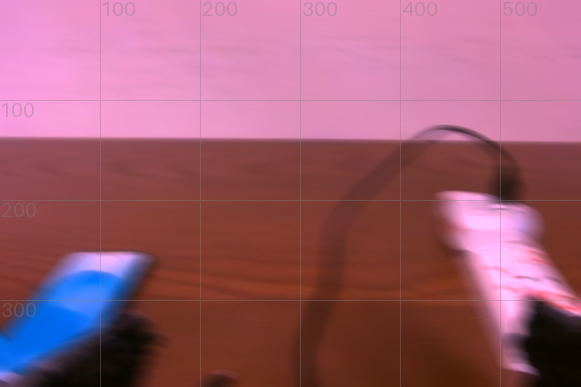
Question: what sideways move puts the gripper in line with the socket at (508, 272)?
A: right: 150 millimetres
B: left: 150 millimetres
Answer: A

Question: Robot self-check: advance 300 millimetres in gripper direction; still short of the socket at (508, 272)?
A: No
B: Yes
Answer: A

